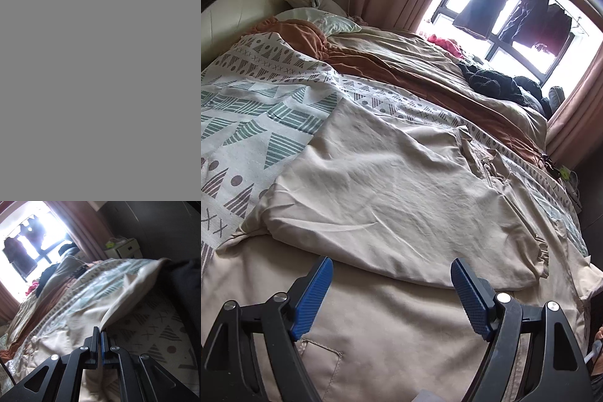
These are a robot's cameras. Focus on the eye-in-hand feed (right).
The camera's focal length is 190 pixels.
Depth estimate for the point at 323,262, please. 9.8 cm
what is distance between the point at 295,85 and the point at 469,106 57.6 cm
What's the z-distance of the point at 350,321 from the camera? 12.4 cm
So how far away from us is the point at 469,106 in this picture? 61.8 cm
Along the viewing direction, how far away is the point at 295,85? 32.0 cm
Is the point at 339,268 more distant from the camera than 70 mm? Yes
